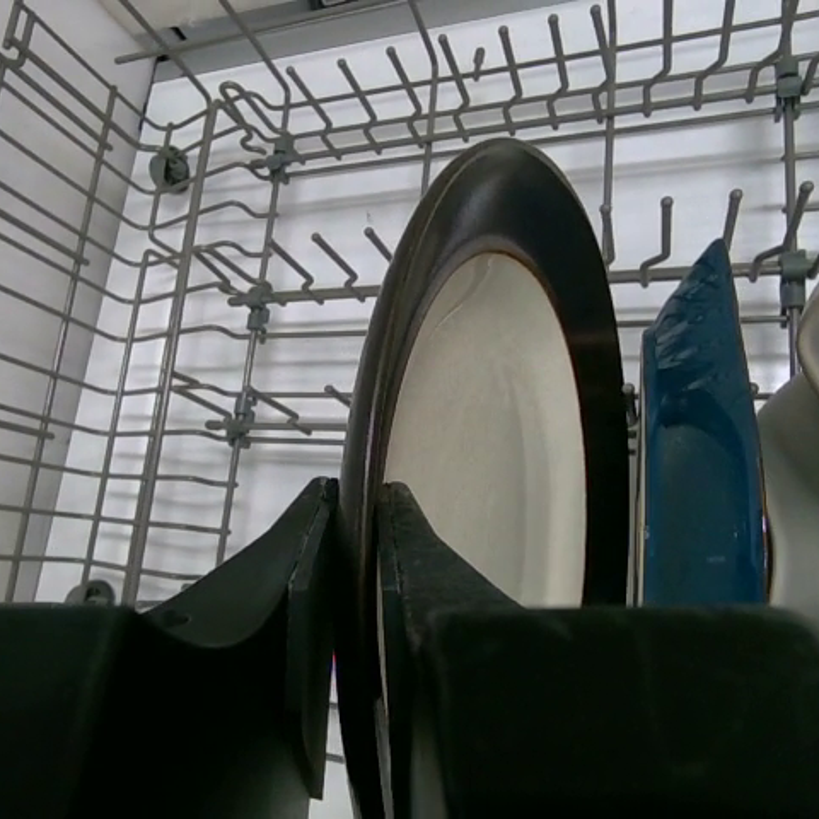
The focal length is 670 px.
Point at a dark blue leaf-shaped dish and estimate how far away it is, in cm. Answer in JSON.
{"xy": [703, 461], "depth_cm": 20.5}
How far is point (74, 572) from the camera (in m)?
0.439
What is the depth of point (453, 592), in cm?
8.3
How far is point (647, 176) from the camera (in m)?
0.383
